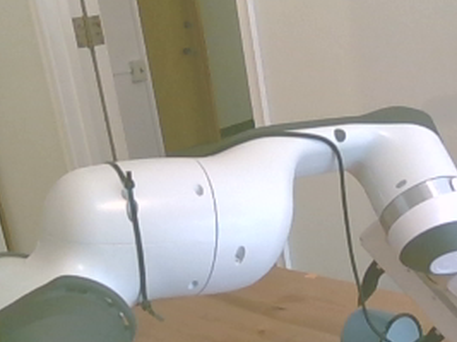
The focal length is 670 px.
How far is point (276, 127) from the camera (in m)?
0.600
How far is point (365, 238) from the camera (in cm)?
84.6
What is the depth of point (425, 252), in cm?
62.4
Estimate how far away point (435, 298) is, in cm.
79.5
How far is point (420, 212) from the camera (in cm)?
62.6
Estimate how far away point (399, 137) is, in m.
0.667
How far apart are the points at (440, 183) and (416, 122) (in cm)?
7.8
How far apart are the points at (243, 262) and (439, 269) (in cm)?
23.4
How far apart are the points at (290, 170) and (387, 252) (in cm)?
31.4
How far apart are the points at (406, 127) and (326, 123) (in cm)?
9.0
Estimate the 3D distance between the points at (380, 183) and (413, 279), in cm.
19.8
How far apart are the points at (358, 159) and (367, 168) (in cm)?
1.2
